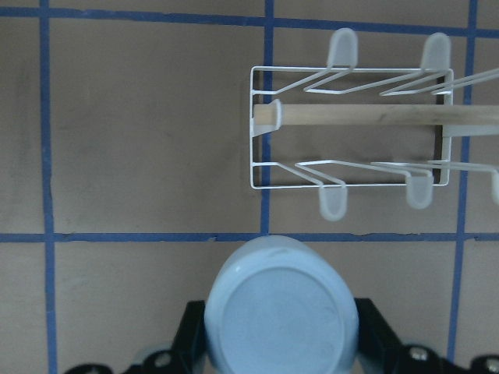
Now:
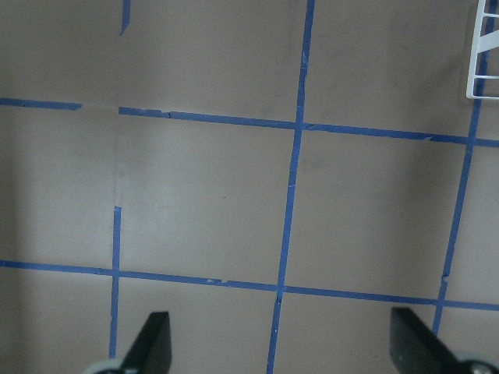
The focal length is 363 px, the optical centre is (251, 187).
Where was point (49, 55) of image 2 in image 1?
out of view
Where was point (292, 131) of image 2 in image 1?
[42, 244]
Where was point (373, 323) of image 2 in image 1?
out of view
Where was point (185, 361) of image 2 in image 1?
out of view
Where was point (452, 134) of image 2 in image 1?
[241, 231]
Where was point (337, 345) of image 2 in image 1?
out of view
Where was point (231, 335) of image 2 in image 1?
out of view
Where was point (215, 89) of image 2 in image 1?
out of view
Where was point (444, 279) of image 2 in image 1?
out of view
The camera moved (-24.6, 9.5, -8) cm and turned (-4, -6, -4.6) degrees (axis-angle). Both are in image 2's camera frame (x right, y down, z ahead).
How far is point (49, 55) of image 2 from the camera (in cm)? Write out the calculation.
Match in image 1: out of view, so can't triangulate
Depth ≈ 49.4 cm
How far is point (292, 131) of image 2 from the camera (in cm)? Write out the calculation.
Match in image 1: (42, 244)
Lens distortion: small
With the camera's turn undone = (42, 244) rotated by (4, 6, 4.6) degrees = (88, 202)
Disparity in x = 88 - 292 = -204 px
Pixels from centre = 88 - 251 = -163 px
Depth = (focal length * move right - pixels from centre * move ahead) / disparity = (363 * (-24.6) - (-163) * (-8)) / (-204) = (-8929.8 - 1304) / (-204) = -10233.8 / (-204) = 50.2 cm
